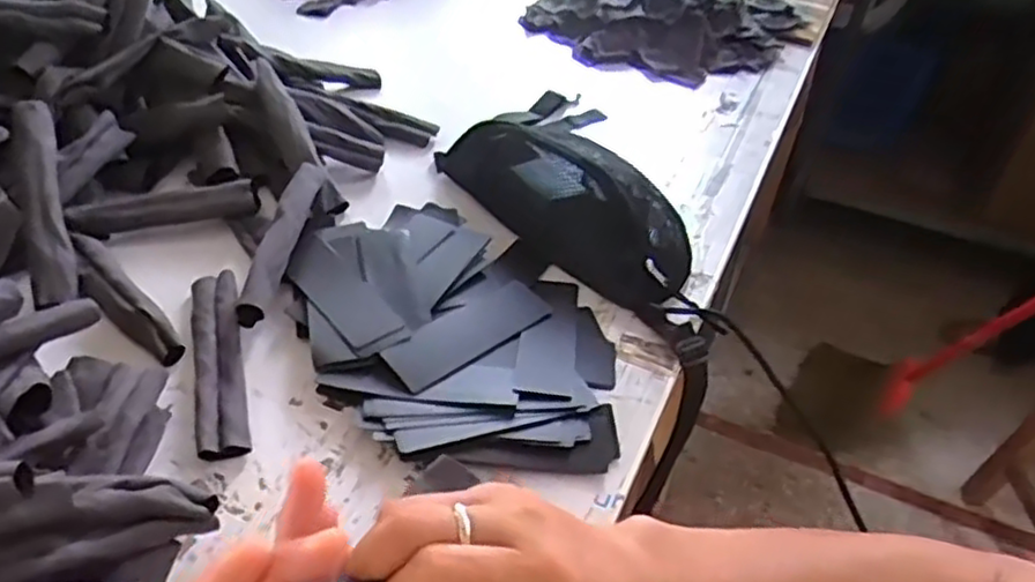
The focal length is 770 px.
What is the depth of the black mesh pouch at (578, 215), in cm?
74.4
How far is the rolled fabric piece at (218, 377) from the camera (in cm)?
58.2
